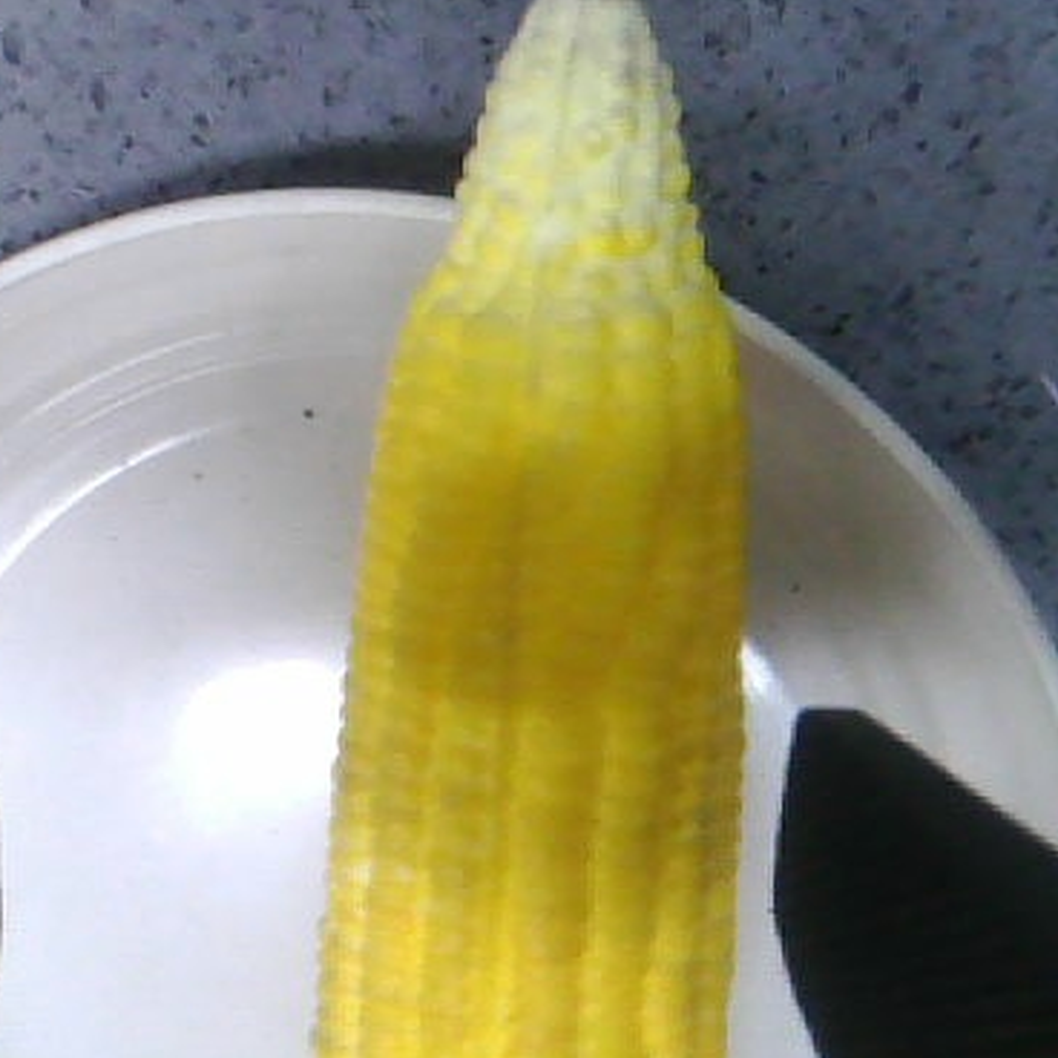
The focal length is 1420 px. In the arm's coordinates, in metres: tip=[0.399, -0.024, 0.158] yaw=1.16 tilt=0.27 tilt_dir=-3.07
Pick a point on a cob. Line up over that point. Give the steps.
Cob: at (527, 935)
Where the gripper would land: (418, 711)
Offset right in the picture ~ 0.012 m
Offset up in the picture ~ -0.022 m
Picture right, in the arm's axes = (cos(yaw), sin(yaw)) = (cos(1.16), sin(1.16)) = (0.399, 0.917)
Picture up, in the arm's axes = (-sin(yaw), cos(yaw)) = (-0.917, 0.399)
Move = offset right * picture right + offset up * picture up = 0.012 * (0.399, 0.917) + (-0.022) * (-0.917, 0.399) = (0.025, 0.002) m
New position = tip + move = (0.399, -0.024) + (0.025, 0.002) = (0.424, -0.022) m
Distance to move = sqrt(0.025**2 + 0.002**2) = 0.025 m
Lined up before moving (within 0.02 m)? 0.025 >= 0.02, so no
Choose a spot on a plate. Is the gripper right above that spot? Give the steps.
Plate: at (56, 533)
Where the gripper would land: (418, 711)
Offset right in the picture ~ -0.055 m
Offset up in the picture ~ 0.008 m
Picture right, in the arm's axes = (cos(yaw), sin(yaw)) = (cos(1.16), sin(1.16)) = (0.399, 0.917)
Picture up, in the arm's axes = (-sin(yaw), cos(yaw)) = (-0.917, 0.399)
Move = offset right * picture right + offset up * picture up = -0.055 * (0.399, 0.917) + 0.008 * (-0.917, 0.399) = (-0.029, -0.047) m
New position = tip + move = (0.399, -0.024) + (-0.029, -0.047) = (0.370, -0.071) m
Distance to move = sqrt((-0.029)**2 + (-0.047)**2) = 0.055 m
Lined up (within 0.02 m)? 0.055 >= 0.02, so no
